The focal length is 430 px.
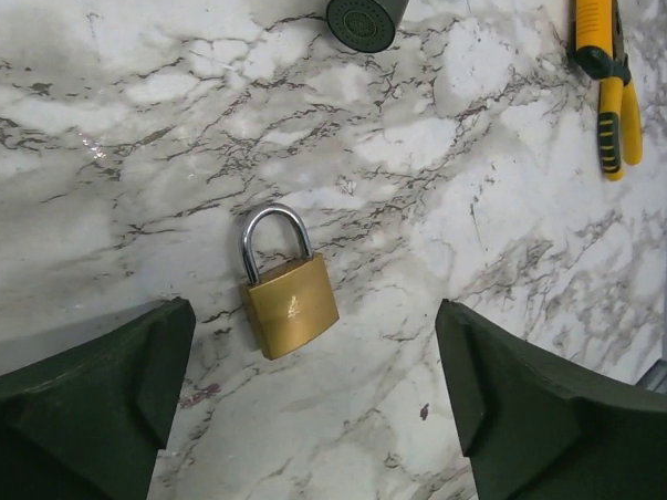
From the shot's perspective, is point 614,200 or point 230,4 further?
point 614,200

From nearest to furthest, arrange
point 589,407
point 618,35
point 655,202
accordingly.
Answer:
point 589,407 < point 618,35 < point 655,202

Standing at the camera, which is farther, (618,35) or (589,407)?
(618,35)

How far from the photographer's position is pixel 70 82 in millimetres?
128

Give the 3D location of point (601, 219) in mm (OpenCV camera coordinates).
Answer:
(238, -27, 382)

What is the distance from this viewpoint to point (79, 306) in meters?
0.134

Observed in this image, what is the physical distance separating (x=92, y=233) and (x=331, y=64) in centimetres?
11.6

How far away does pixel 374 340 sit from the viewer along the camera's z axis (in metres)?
0.217

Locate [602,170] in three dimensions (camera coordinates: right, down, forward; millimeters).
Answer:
(233, -69, 374)

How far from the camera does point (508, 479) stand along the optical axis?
0.093 meters

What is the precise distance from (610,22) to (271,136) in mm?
281

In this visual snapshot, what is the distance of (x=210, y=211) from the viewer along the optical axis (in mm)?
158

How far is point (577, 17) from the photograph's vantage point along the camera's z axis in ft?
0.996

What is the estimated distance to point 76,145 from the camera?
0.130m

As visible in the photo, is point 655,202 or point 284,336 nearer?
point 284,336

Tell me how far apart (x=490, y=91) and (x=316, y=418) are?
0.209 m

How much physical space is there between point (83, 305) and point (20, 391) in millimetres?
67

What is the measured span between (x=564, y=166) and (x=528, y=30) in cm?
10.5

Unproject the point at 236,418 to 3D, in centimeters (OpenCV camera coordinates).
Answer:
(-3.9, 6.8, 17.2)

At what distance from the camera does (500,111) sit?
10.55 inches

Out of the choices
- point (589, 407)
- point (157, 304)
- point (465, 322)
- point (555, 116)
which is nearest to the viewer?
point (589, 407)

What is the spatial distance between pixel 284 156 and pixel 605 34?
0.883 feet

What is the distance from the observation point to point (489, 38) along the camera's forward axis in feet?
0.835
